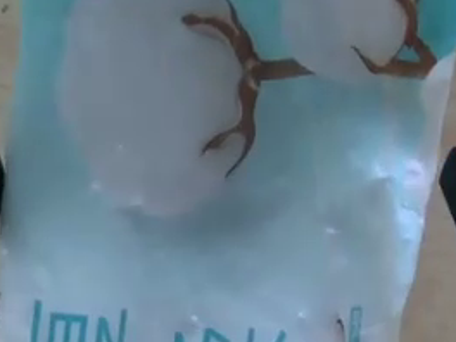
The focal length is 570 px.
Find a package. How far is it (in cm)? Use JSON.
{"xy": [244, 6], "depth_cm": 10.2}
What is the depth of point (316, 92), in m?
0.106
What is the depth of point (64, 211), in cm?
11.0
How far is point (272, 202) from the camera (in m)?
0.110
